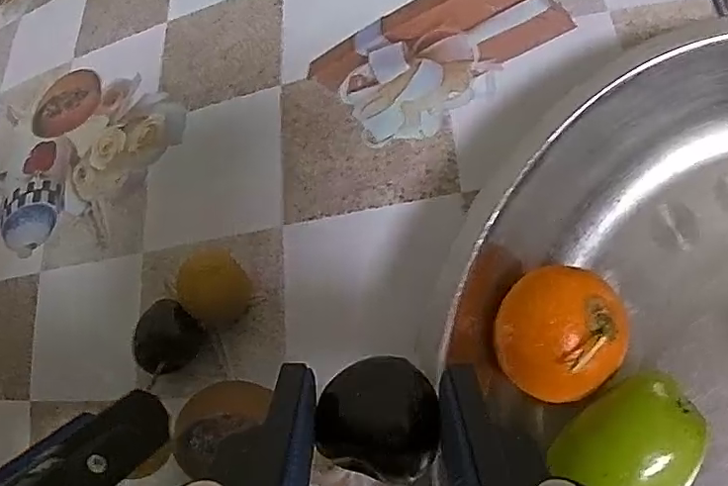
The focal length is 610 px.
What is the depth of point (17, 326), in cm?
25.0
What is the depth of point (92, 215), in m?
0.25
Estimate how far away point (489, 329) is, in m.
0.16
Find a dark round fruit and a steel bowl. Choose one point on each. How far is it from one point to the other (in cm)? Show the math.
Dark round fruit: at (376, 415), depth: about 11.6 cm
Steel bowl: at (720, 101), depth: about 16.5 cm
Gap in the image plane: about 13.3 cm
Depth gap = 16.5 - 11.6 = 4.9 cm
Total distance = sqrt(gap in the image plane^2 + depth gap^2) = sqrt(13.3^2 + 4.9^2) = 14.2 cm
